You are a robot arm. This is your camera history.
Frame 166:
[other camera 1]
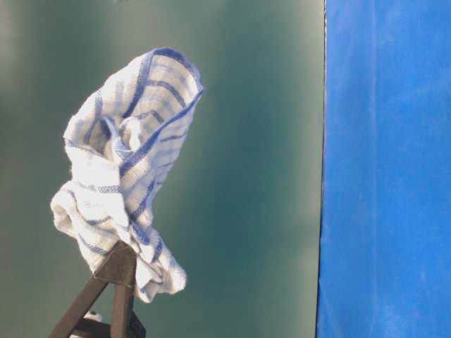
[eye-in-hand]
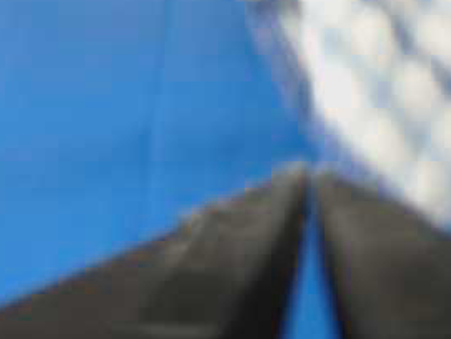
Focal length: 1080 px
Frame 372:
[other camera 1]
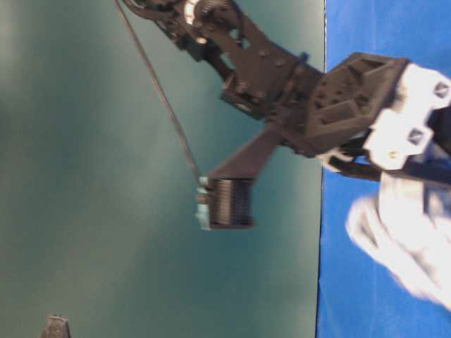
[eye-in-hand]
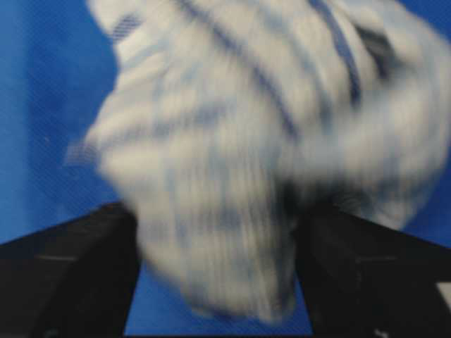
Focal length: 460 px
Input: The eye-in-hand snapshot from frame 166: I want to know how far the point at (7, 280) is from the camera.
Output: 507 millimeters
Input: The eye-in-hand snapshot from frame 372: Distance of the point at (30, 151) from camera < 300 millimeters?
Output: yes
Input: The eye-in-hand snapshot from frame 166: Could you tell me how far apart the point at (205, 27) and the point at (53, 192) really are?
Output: 161 millimeters
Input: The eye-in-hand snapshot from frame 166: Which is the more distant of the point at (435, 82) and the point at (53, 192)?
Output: the point at (53, 192)
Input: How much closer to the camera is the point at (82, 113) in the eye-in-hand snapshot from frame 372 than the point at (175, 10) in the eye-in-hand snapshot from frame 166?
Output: 491 millimeters
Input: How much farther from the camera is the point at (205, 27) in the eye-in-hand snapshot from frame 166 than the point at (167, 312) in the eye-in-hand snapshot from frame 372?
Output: 470 millimeters
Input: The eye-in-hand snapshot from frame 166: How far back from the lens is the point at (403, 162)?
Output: 208 millimeters
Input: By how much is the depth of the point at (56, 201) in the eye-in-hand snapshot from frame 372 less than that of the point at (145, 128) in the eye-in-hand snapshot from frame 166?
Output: 403 millimeters
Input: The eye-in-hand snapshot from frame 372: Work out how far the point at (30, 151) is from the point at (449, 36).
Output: 172 millimeters
